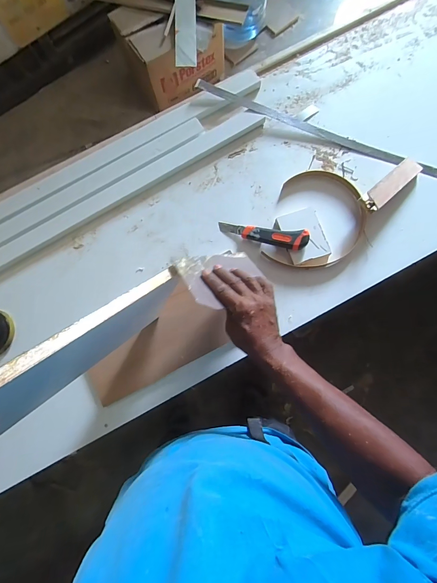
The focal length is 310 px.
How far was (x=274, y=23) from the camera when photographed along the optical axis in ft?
5.897

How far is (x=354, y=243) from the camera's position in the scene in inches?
25.58

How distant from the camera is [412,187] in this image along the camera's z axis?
0.668 metres

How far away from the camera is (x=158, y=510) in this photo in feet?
0.971

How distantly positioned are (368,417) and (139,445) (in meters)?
1.170

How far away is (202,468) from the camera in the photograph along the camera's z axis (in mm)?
323

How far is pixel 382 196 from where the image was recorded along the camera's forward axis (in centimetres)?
61.8

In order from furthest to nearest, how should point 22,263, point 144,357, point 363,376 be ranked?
point 363,376, point 22,263, point 144,357

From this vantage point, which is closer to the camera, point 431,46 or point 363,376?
point 431,46

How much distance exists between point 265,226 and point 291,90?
358 mm

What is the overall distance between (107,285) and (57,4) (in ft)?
5.894

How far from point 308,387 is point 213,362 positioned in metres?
0.240

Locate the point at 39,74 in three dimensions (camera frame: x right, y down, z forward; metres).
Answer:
(-1.016, -1.232, 1.742)

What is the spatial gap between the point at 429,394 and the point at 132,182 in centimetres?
162.3

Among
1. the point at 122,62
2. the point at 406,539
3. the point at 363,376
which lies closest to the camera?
the point at 406,539

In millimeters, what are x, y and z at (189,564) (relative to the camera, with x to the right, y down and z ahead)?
(-21, 204, 230)

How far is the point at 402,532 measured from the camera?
279 millimetres

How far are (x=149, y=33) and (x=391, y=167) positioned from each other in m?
1.405

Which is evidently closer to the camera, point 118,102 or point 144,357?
point 144,357

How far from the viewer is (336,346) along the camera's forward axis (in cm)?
137.3

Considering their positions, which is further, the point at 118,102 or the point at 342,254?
the point at 118,102

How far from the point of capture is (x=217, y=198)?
27.18 inches

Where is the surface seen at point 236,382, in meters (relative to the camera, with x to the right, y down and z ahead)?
(0.068, 0.351, 1.180)
